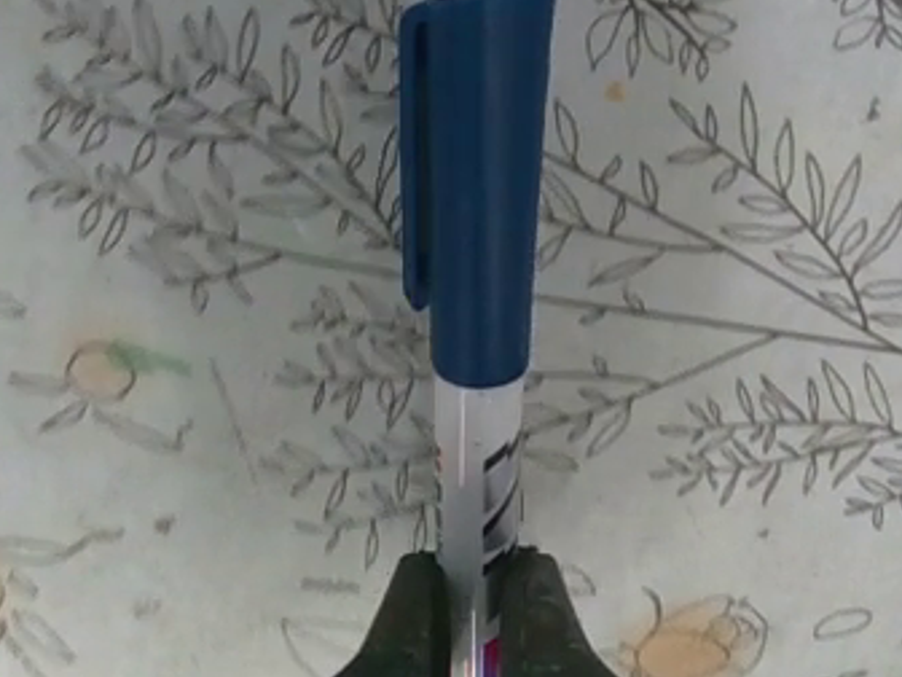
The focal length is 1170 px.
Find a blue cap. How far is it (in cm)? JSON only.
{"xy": [479, 33], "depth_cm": 10.6}
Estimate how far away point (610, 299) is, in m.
0.143
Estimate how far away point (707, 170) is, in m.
0.135
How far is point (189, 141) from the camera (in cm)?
13.3
